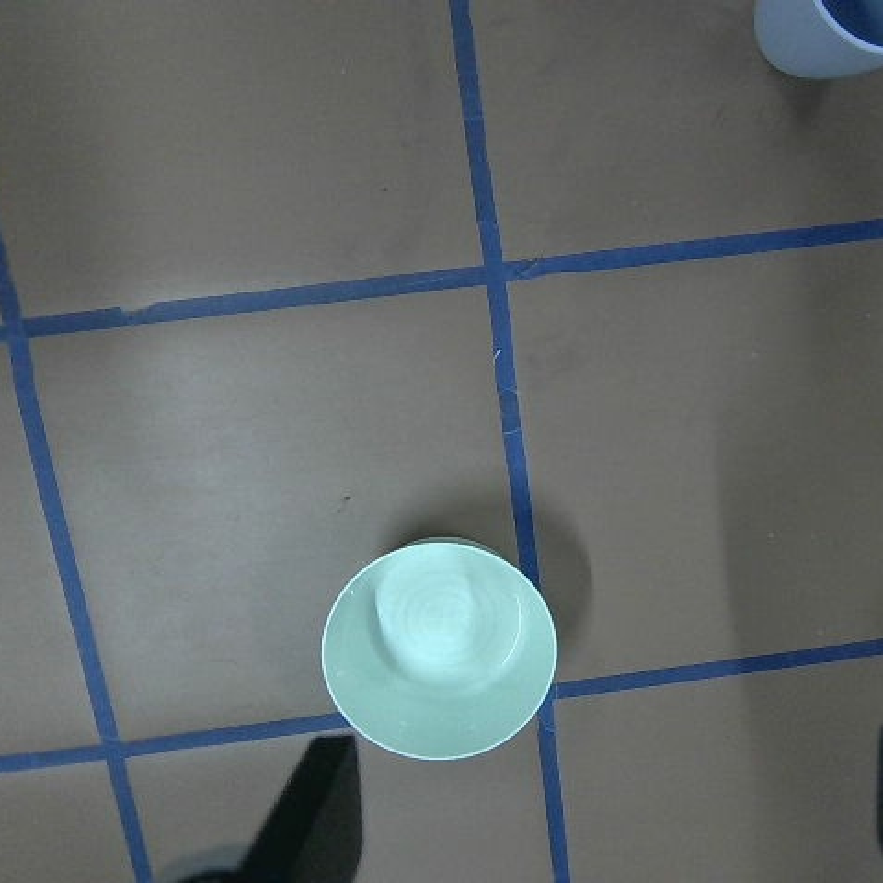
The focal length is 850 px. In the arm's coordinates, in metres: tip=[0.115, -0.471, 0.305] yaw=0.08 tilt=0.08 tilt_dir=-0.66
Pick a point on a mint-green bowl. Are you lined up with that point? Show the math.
Mint-green bowl: pixel (438, 639)
Going straight down, the gripper lands at: (542, 468)
Gap right in the image: about -0.059 m
Gap up in the image: about -0.096 m
Image right, in the arm's axes = (cos(yaw), sin(yaw)) = (cos(0.08), sin(0.08)) = (0.997, 0.080)
Image up, in the arm's axes = (-sin(yaw), cos(yaw)) = (-0.080, 0.997)
Move = gap right * image right + gap up * image up = -0.059 * (0.997, 0.080) + (-0.096) * (-0.080, 0.997) = (-0.051, -0.100) m
New position = tip + move = (0.115, -0.471) + (-0.051, -0.100) = (0.064, -0.571) m
Distance to move = sqrt((-0.051)^2 + (-0.100)^2) = 0.112 m
Lined up (within 0.02 m)? 0.112 >= 0.02, so no
